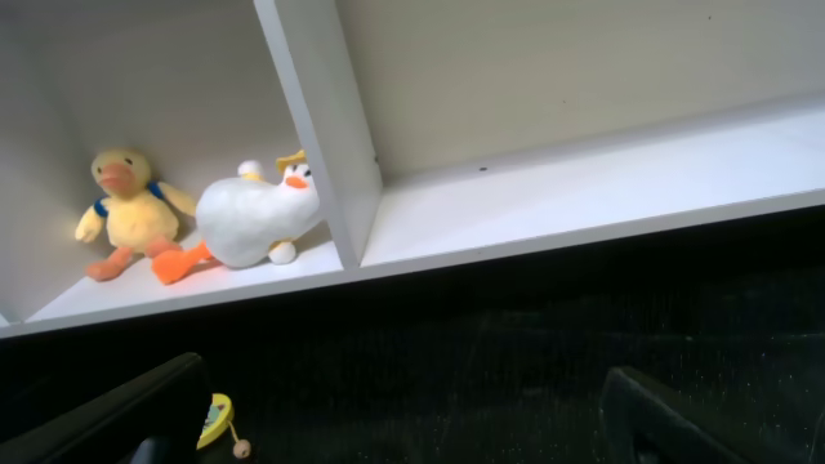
sideways move needed to align with the plush duck near <138, 218> (inches)? Answer: Left by 10.9 inches
Measured only along the gripper's pointing direction, how far away from the fingertips is the plush duck near <138, 218> (inches)? Answer: 11.8 inches
